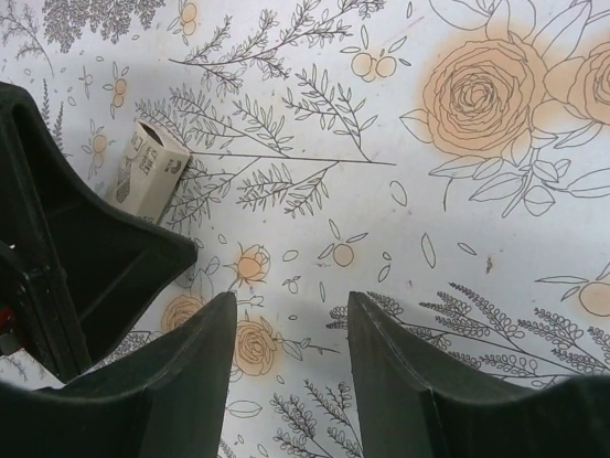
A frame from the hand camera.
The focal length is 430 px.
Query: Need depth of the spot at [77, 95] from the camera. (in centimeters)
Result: About 27.0 cm.
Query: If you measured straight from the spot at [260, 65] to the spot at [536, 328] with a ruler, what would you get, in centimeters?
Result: About 15.6 cm.
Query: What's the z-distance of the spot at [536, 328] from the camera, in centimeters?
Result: Around 14.4 cm.
